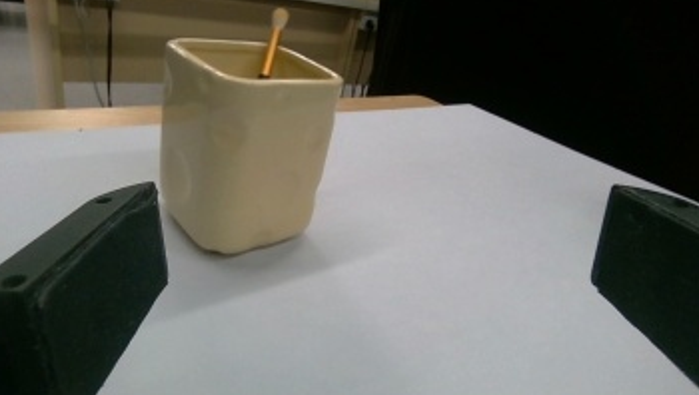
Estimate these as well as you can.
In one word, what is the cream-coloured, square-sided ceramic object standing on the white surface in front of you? Cup
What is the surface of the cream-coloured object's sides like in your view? It is smooth and glossy with shallow round dimples.
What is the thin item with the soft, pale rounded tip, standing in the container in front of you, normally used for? Applying makeup
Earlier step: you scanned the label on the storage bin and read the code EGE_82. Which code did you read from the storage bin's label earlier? EGE_82
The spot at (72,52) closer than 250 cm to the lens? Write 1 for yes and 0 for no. 1
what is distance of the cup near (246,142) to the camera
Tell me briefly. About 21.9 cm.
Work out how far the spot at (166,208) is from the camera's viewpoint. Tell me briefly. Roughly 27.3 cm from the viewpoint.
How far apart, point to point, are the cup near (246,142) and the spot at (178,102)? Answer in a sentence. My estimate is 4.9 cm.
